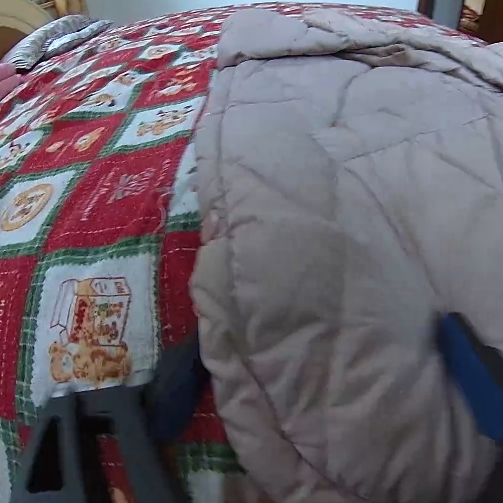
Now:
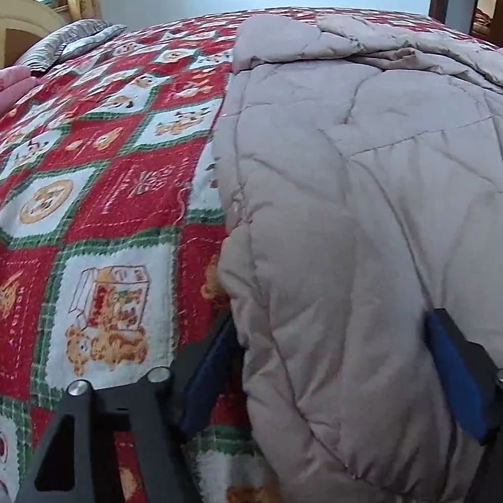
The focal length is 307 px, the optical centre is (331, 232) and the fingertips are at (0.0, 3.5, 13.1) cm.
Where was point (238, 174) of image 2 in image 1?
[219, 179]
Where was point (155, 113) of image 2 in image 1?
[137, 112]
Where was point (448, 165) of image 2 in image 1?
[445, 168]
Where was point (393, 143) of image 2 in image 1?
[386, 146]
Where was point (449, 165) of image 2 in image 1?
[445, 168]
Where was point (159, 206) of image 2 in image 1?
[139, 212]
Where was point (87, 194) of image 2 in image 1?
[67, 200]
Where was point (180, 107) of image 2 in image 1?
[162, 105]
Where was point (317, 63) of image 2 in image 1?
[305, 60]
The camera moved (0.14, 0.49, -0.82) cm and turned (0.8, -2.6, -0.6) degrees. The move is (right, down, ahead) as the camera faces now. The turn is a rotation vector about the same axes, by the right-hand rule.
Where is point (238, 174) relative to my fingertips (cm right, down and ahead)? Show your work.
Match in image 1: (219, 179)
Lens distortion: small
Corrected for the turn = (219, 179) rotated by (-0.8, 2.6, 0.6) degrees = (235, 183)
Parallax in y = 183 - 174 = 9 px, too small to triangulate
Depth ≈ 13.8 cm
Right of the camera ≈ -4.4 cm
Down from the camera ≈ -2.8 cm
Offset = (right, down, depth) - fingertips = (-4.4, -2.8, 13.8) - (0.0, 3.5, 13.1) = (-4.4, -6.3, 0.7) cm
If I closed now, would that point be between the fingertips? no
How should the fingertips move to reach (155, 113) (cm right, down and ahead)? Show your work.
Match in image 1: (137, 112)
Lens distortion: too large to triangulate
Depth ≈ 25.7 cm
Right of the camera ≈ -17.9 cm
Down from the camera ≈ -12.1 cm
Offset = (right, down, depth) - fingertips = (-17.9, -12.1, 25.7) - (0.0, 3.5, 13.1) = (-17.9, -15.6, 12.6) cm
If I closed now, would that point be between the fingertips? no
